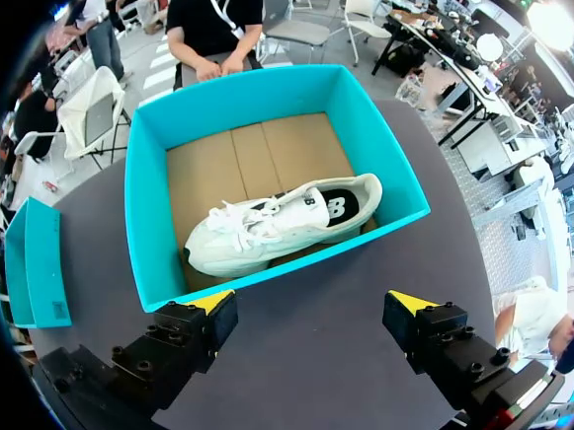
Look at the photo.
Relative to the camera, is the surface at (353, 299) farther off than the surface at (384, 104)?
nope

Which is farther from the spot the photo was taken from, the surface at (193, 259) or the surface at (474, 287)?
the surface at (474, 287)

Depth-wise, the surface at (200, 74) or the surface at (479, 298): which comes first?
the surface at (479, 298)

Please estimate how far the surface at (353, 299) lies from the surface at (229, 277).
210 millimetres

